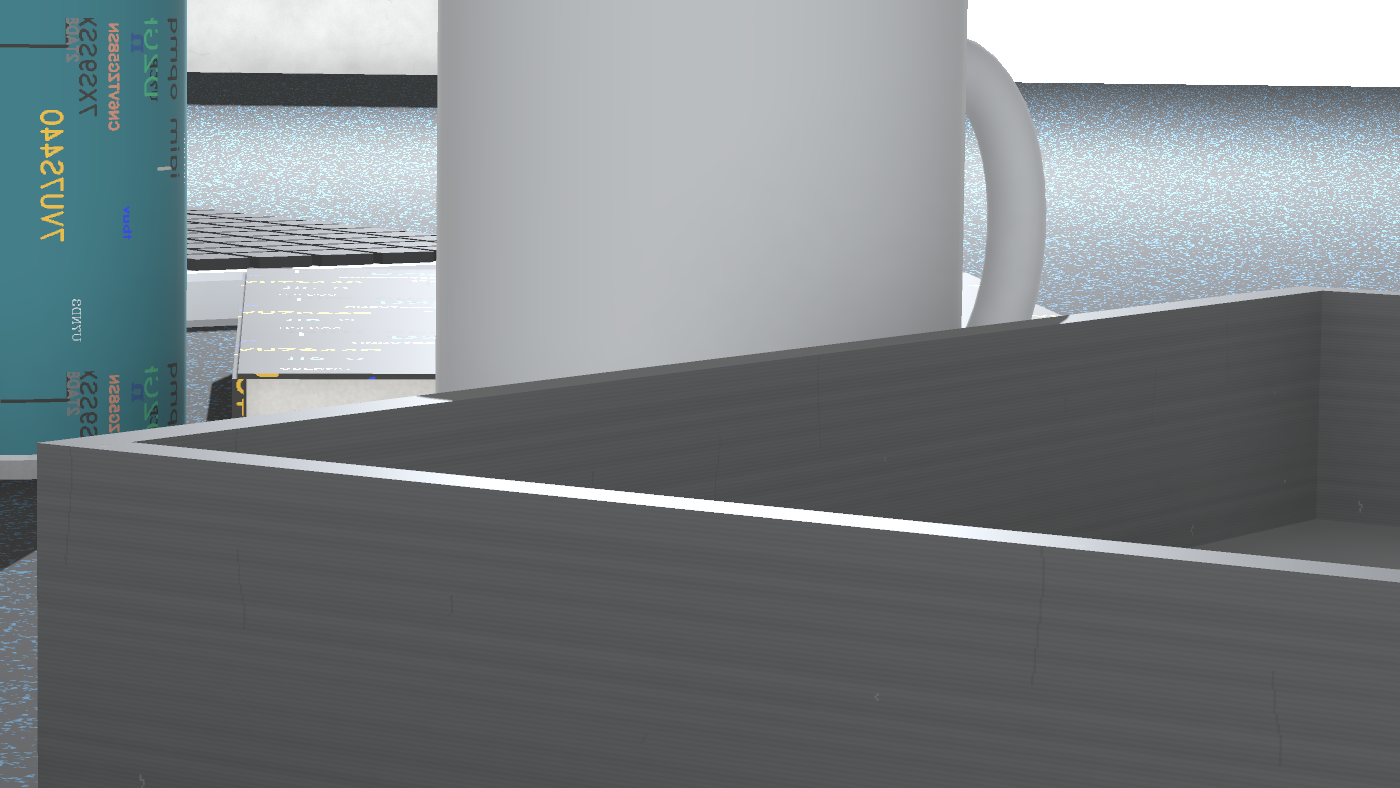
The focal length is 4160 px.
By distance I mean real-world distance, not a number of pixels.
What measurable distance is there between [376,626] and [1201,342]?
0.263m

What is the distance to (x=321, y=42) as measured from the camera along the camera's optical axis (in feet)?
11.594

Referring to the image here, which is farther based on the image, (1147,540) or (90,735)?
(1147,540)

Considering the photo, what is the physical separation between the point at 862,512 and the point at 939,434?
2.3cm

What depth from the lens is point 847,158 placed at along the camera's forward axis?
616mm

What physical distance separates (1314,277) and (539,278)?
724 millimetres

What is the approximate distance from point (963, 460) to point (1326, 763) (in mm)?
239

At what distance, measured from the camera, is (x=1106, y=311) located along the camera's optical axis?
65.2cm

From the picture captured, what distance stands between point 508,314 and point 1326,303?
0.155m

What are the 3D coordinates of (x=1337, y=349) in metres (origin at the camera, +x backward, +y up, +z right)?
(-0.701, 0.007, 0.107)

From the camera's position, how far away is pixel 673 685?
411 mm

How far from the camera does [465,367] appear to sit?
2.078 feet

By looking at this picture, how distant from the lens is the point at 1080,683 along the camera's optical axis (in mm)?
384

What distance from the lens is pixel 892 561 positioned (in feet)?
1.296

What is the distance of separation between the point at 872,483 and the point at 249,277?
378mm

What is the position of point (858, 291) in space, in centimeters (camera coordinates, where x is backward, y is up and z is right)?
(-61.9, 1.5, 2.4)

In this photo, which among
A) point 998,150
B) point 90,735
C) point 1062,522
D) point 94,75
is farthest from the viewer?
point 94,75

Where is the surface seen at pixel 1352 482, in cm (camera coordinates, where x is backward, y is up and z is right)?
(-70.1, -1.5, 11.0)

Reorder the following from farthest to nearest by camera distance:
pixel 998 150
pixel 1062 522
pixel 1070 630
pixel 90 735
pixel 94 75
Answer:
pixel 94 75, pixel 998 150, pixel 1062 522, pixel 90 735, pixel 1070 630

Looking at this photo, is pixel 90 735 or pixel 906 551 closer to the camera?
pixel 906 551

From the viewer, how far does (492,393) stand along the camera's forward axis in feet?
1.692

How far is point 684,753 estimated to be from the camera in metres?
0.410

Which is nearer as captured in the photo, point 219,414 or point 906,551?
point 906,551
